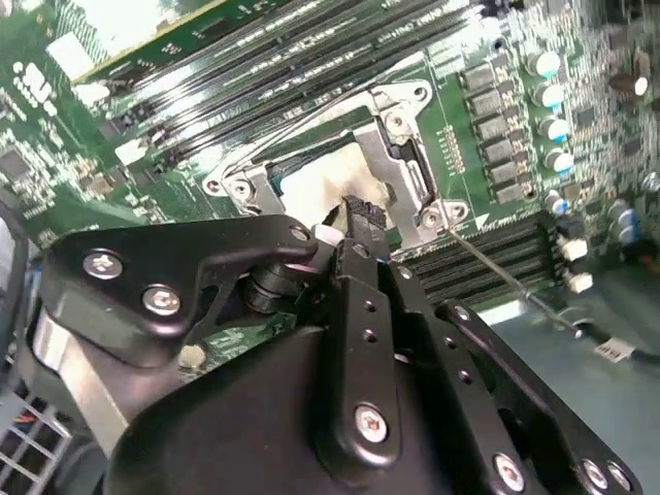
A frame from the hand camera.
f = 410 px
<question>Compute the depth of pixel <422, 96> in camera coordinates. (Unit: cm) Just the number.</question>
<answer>15.9</answer>
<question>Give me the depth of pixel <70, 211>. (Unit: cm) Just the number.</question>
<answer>18.6</answer>
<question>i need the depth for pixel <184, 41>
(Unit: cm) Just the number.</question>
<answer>13.2</answer>
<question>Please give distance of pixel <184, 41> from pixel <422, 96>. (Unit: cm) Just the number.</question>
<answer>8.8</answer>
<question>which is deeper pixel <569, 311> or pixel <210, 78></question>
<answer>pixel <569, 311></answer>
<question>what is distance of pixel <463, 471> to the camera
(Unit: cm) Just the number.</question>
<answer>6.6</answer>
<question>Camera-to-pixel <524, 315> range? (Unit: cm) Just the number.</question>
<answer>20.8</answer>
